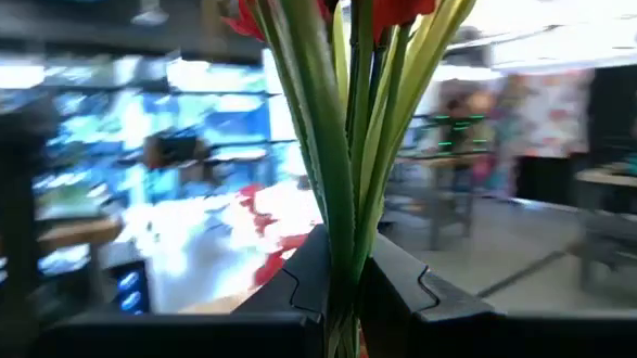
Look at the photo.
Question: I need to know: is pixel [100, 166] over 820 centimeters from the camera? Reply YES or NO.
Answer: NO

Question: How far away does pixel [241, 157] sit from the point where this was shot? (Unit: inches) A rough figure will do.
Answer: 186 inches

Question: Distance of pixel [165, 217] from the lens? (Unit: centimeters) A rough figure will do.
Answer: 425 centimeters

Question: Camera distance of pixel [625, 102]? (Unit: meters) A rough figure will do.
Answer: 3.84 meters

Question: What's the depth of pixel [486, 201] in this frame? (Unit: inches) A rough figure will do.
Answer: 201 inches

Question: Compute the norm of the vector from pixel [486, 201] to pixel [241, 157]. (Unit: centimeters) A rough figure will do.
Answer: 355 centimeters

